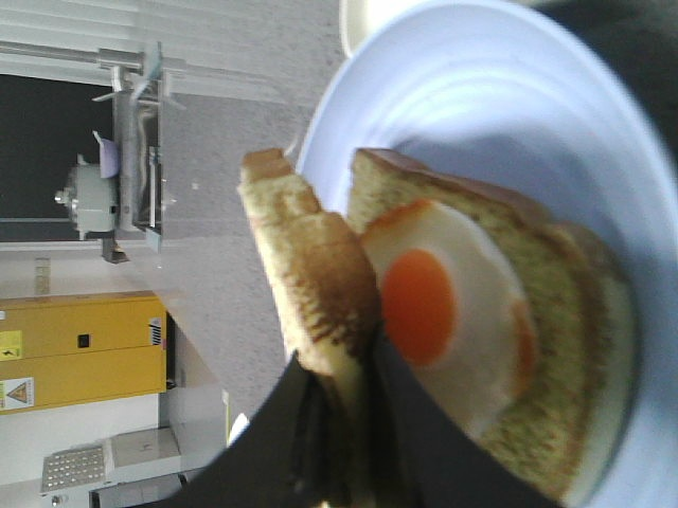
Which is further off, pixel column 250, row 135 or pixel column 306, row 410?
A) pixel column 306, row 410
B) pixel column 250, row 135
B
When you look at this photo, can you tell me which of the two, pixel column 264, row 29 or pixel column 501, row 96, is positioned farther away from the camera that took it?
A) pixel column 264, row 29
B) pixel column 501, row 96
A
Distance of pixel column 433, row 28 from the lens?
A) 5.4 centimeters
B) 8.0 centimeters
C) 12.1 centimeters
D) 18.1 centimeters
D
